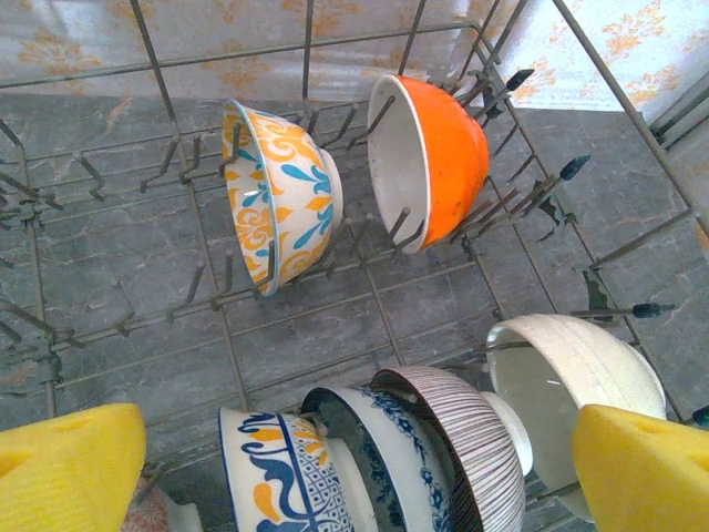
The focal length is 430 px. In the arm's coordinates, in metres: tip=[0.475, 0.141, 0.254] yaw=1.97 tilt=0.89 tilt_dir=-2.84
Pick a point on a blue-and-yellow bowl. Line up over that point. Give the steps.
Blue-and-yellow bowl: at (271, 477)
Where the gripper would land: (329, 443)
Error right in the picture ≈ -0.024 m
Error up in the picture ≈ -0.014 m
Picture right, in the arm's axes = (cos(yaw), sin(yaw)) = (cos(1.97), sin(1.97)) = (-0.389, 0.921)
Picture up, in the arm's axes = (-sin(yaw), cos(yaw)) = (-0.921, -0.389)
Move = error right × picture right + error up × picture up = -0.024 × (-0.389, 0.921) + (-0.014) × (-0.921, -0.389) = (0.022, -0.017) m
Target = tip + move = (0.475, 0.141) + (0.022, -0.017) = (0.497, 0.124) m
Length of the move = √(0.022² + (-0.017)²) = 0.028 m
Lined up before the move (within 0.02 m)? 0.028 ≥ 0.02, so no
